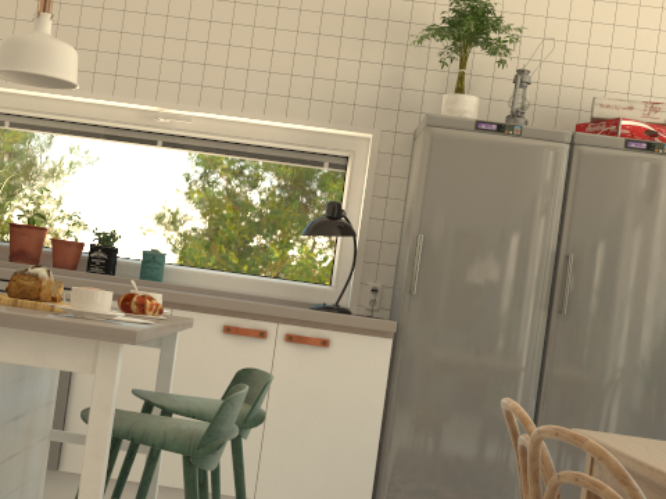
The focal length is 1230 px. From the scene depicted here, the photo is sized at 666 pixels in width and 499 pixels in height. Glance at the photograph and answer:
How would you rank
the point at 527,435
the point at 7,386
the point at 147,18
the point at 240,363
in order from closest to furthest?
the point at 527,435 < the point at 7,386 < the point at 240,363 < the point at 147,18

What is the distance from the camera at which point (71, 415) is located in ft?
15.6

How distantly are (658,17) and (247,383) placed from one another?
2854mm

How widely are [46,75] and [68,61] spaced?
8 centimetres

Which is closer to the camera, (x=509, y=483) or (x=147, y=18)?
(x=509, y=483)

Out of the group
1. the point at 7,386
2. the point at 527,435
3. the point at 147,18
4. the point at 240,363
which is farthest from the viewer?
the point at 147,18

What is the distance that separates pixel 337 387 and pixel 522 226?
95cm

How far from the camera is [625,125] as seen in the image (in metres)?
4.97

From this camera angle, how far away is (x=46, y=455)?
3745 mm

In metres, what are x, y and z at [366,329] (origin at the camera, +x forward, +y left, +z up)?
(4.83, -0.13, -0.31)

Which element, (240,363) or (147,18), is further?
(147,18)

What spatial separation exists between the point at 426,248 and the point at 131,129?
1543mm

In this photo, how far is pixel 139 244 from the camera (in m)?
5.53

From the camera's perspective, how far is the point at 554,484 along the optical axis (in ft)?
6.78

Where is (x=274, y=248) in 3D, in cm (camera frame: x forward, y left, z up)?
(555, 27, 0)

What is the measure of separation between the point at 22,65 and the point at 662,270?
9.25 ft

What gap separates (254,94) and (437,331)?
1.36 m

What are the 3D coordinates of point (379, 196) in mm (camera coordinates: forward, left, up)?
(5397, -198, 232)

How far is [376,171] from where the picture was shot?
17.7ft

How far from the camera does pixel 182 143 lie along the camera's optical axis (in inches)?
219

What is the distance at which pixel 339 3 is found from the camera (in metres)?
5.43

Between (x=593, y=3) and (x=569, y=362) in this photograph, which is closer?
(x=569, y=362)

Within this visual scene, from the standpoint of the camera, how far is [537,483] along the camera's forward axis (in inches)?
84.3
